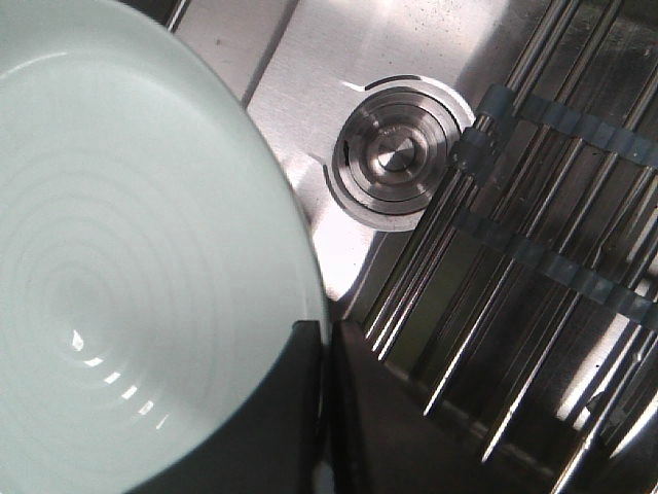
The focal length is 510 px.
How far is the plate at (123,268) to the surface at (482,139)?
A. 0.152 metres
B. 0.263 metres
A

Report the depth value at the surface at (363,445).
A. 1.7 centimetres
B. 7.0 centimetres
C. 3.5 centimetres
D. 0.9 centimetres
B

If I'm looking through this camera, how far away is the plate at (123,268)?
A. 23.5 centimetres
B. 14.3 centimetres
B

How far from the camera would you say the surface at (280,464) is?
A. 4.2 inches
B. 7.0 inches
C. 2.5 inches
C

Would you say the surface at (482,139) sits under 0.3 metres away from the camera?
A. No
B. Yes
B

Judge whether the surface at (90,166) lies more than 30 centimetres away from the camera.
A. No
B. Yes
A

